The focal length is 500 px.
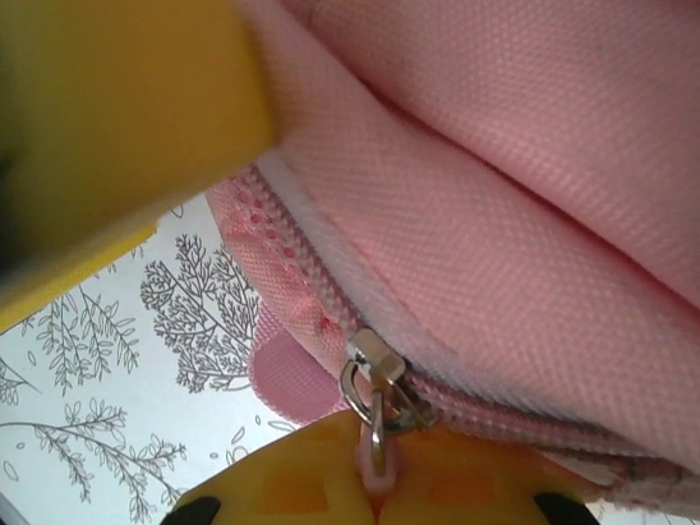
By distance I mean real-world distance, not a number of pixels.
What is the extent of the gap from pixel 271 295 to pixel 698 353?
0.080 metres

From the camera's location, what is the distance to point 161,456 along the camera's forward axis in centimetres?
17.3

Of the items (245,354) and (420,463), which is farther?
(245,354)

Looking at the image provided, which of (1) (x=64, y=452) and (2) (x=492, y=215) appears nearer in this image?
(2) (x=492, y=215)

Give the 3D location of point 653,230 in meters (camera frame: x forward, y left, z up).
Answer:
(0.079, -0.050, 0.005)

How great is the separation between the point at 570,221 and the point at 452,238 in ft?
0.068

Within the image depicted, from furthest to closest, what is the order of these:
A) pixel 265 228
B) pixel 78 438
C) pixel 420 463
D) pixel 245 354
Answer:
pixel 78 438, pixel 245 354, pixel 265 228, pixel 420 463

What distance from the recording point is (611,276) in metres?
0.079

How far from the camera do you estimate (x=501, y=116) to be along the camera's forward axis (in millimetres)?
85

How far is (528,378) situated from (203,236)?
11.9 cm

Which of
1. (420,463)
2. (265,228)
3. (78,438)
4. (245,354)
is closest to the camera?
(420,463)

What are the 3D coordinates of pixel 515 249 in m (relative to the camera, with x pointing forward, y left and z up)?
(0.081, -0.027, 0.002)

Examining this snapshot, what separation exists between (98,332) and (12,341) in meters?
0.041

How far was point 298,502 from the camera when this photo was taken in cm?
7.1

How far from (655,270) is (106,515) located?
19.2cm

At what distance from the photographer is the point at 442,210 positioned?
0.276 feet

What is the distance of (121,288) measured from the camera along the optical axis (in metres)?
0.177

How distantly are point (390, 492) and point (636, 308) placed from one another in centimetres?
4.7

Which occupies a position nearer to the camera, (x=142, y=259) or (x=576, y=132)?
(x=576, y=132)

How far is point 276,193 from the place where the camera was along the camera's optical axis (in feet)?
0.323

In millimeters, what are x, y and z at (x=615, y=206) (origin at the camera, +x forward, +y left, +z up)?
(80, -44, 9)

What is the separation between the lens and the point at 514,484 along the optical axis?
6.5 cm

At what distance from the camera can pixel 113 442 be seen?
0.589 ft
